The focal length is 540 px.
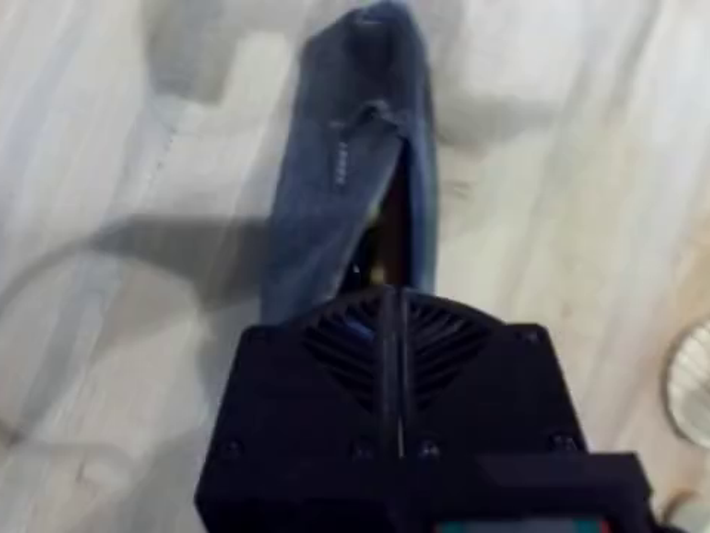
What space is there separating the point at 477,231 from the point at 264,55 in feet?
0.572

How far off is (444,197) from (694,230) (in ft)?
0.679

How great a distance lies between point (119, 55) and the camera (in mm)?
307

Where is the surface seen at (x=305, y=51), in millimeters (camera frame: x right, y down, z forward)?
(-30, -130, 328)

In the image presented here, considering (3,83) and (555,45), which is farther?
(555,45)

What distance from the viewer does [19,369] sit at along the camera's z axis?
0.311 meters

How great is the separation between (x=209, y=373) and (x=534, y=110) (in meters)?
0.273

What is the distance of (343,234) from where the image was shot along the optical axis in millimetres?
254

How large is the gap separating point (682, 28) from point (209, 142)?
349 millimetres

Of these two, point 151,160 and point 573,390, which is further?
point 573,390

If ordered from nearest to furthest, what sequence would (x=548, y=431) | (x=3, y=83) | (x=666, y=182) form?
(x=548, y=431)
(x=3, y=83)
(x=666, y=182)

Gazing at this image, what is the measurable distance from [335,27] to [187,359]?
0.691 ft

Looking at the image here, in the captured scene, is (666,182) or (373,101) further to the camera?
(666,182)

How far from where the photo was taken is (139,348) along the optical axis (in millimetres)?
323

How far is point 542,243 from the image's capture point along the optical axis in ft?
1.222

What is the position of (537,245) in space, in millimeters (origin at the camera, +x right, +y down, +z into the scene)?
(128, -15, 372)

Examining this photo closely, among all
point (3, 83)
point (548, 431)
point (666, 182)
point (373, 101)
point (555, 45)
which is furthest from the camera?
point (666, 182)

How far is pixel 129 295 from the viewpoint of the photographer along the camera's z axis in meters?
0.320

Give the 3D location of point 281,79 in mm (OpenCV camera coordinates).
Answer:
(-44, -112, 327)

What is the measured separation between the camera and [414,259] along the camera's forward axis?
0.256 m

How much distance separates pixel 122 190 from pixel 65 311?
74 mm

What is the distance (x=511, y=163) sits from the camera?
1.190 feet

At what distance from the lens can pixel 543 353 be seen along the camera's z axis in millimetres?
150
